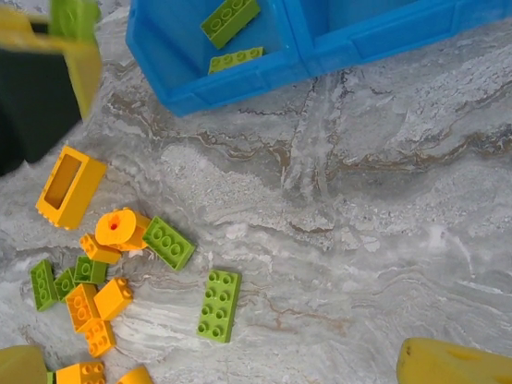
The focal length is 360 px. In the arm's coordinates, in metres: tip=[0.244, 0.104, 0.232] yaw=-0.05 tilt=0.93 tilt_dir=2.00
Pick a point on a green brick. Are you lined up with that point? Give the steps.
Green brick: pixel (170, 245)
Spot straight below the gripper: (376, 351)
Error right in the image ~ -0.183 m
Error up in the image ~ 0.110 m
Image right, in the arm's axes = (cos(yaw), sin(yaw)) = (cos(-0.05), sin(-0.05)) = (0.999, -0.050)
Image up, in the arm's axes = (-sin(yaw), cos(yaw)) = (0.050, 0.999)
Move = error right * image right + error up * image up = -0.183 * (0.999, -0.050) + 0.110 * (0.050, 0.999) = (-0.177, 0.119) m
Target = tip + move = (0.244, 0.104) + (-0.177, 0.119) = (0.067, 0.223) m
Distance to move = sqrt((-0.177)**2 + 0.119**2) = 0.213 m
Lined up (within 0.02 m)? 0.213 >= 0.02, so no
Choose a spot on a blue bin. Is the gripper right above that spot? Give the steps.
Blue bin: pixel (310, 37)
Spot straight below the gripper: (376, 351)
Error right in the image ~ 0.002 m
Error up in the image ~ 0.240 m
Image right, in the arm's axes = (cos(yaw), sin(yaw)) = (cos(-0.05), sin(-0.05)) = (0.999, -0.050)
Image up, in the arm's axes = (-sin(yaw), cos(yaw)) = (0.050, 0.999)
Move = error right * image right + error up * image up = 0.002 * (0.999, -0.050) + 0.240 * (0.050, 0.999) = (0.014, 0.240) m
Target = tip + move = (0.244, 0.104) + (0.014, 0.240) = (0.258, 0.344) m
Distance to move = sqrt(0.014**2 + 0.240**2) = 0.240 m
Lined up (within 0.02 m)? 0.240 >= 0.02, so no
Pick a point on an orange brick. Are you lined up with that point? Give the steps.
Orange brick: pixel (81, 378)
Spot straight below the gripper: (376, 351)
Error right in the image ~ -0.286 m
Error up in the image ~ -0.021 m
Image right, in the arm's axes = (cos(yaw), sin(yaw)) = (cos(-0.05), sin(-0.05)) = (0.999, -0.050)
Image up, in the arm's axes = (-sin(yaw), cos(yaw)) = (0.050, 0.999)
Move = error right * image right + error up * image up = -0.286 * (0.999, -0.050) + (-0.021) * (0.050, 0.999) = (-0.287, -0.007) m
Target = tip + move = (0.244, 0.104) + (-0.287, -0.007) = (-0.043, 0.097) m
Distance to move = sqrt((-0.287)**2 + (-0.007)**2) = 0.287 m
Lined up (within 0.02 m)? 0.287 >= 0.02, so no
